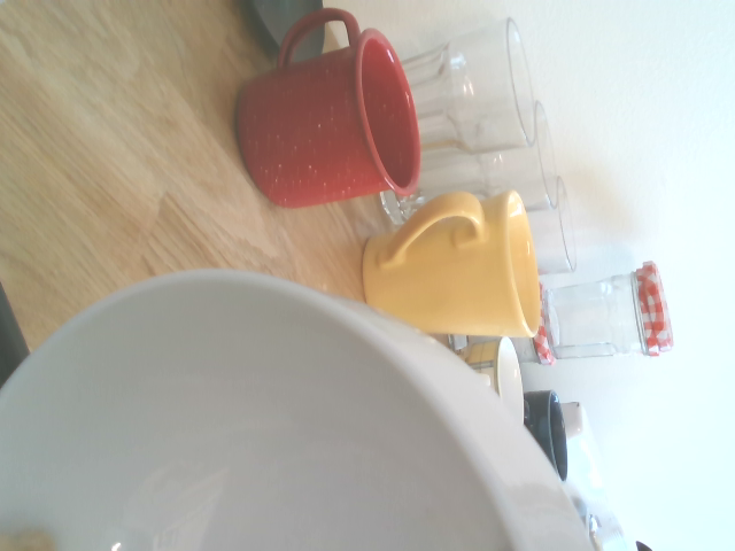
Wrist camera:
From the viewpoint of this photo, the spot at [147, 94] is 312 mm away.
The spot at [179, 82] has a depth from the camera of 335 mm.
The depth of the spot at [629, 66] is 548 mm.
